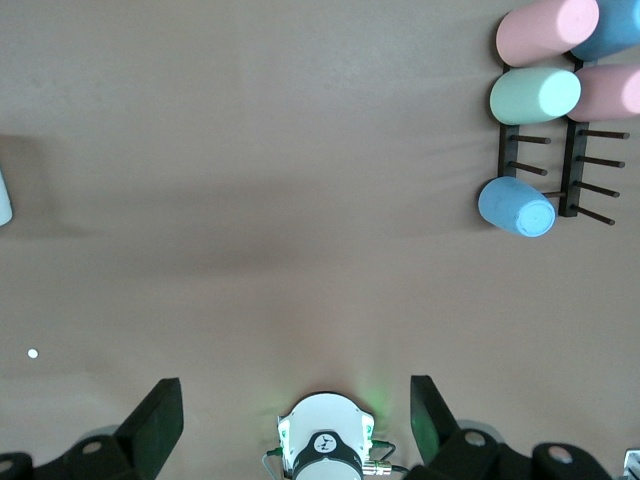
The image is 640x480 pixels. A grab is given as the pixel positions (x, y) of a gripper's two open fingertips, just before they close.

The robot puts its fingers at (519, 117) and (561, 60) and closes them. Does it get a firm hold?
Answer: Yes

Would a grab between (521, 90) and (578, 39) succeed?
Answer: No

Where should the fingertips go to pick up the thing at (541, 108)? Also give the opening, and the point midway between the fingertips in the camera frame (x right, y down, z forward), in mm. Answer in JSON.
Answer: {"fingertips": [[548, 127], [555, 57]], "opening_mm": 88, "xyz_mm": [307, -198, 512]}

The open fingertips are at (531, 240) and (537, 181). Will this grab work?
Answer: Yes

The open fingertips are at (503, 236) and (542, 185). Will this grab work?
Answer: Yes

